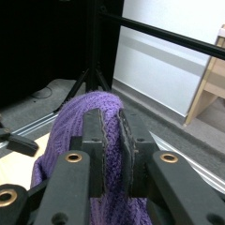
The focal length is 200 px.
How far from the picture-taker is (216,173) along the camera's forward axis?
1280 mm

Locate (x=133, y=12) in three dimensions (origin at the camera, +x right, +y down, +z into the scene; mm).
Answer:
(149, -719, 1482)

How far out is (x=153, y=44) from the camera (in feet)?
4.848

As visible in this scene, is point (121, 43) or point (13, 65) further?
point (121, 43)

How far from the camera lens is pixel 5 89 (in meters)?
1.419

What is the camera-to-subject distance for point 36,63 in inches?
59.58

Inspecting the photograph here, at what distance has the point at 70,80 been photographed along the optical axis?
1870 mm

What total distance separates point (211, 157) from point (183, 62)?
0.640 m

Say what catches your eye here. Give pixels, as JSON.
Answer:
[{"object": "beanie", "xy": [80, 114]}]

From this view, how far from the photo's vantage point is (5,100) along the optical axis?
1467mm

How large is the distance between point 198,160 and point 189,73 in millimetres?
565

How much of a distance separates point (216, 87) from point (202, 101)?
0.820 ft

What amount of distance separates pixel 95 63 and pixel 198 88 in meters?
0.734

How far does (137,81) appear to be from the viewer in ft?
5.698

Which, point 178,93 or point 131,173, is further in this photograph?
point 178,93

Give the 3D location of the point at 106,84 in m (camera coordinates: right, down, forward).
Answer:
(-0.049, -0.209, 1.544)

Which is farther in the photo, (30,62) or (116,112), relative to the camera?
(30,62)

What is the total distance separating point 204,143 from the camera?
1463 mm
